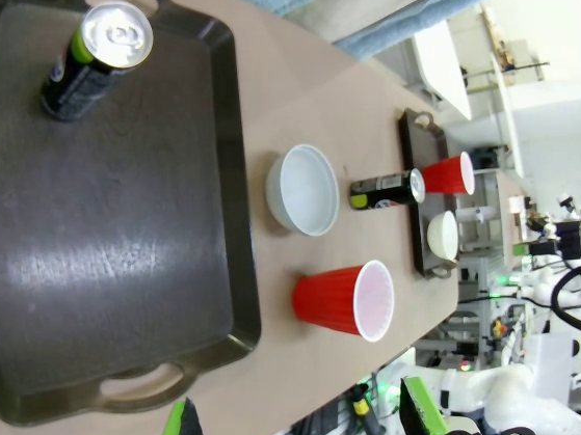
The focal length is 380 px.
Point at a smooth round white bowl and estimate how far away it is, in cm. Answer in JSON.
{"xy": [301, 187], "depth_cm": 48.6}
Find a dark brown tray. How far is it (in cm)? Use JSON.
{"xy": [108, 247], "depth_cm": 31.5}
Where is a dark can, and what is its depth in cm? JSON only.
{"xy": [112, 42], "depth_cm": 19.9}
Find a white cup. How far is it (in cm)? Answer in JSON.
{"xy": [443, 228], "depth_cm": 82.2}
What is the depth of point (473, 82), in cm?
362.9
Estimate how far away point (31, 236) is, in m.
0.261
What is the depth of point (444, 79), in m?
1.116
